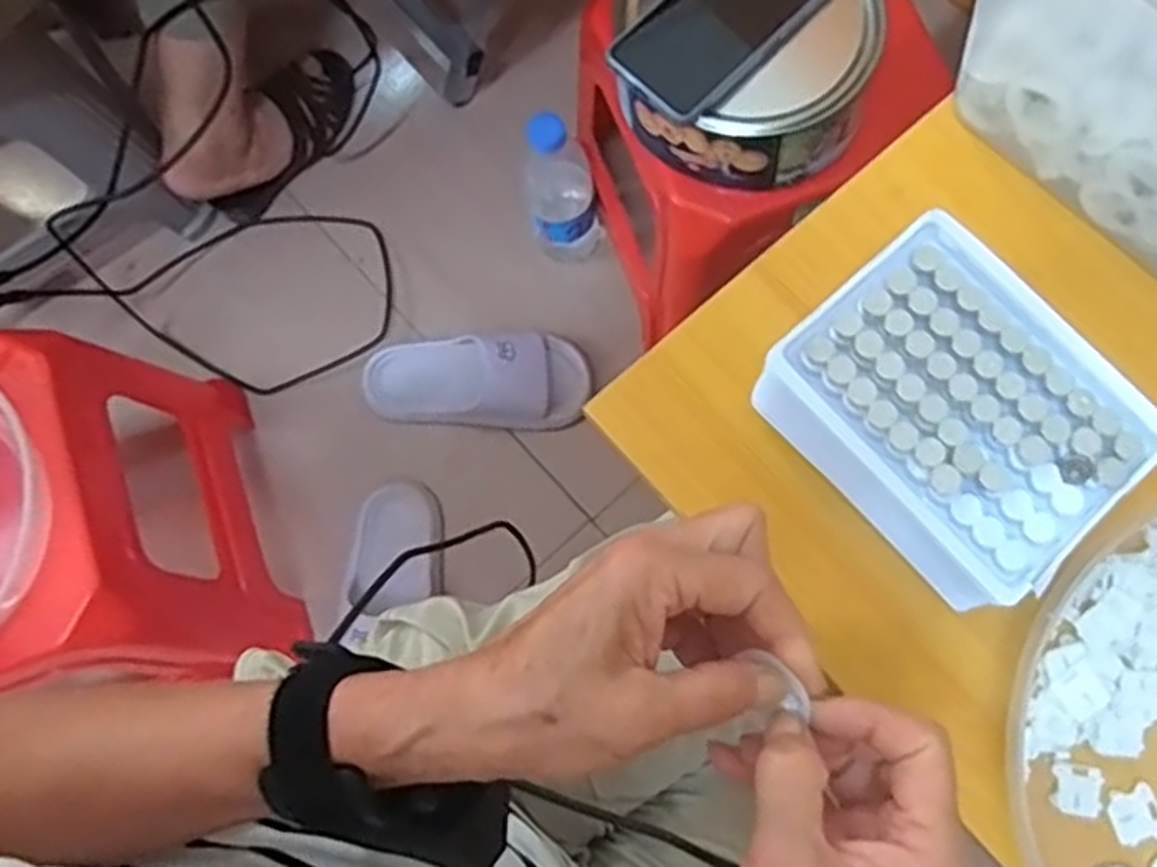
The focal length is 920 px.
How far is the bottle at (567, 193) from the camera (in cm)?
85.9
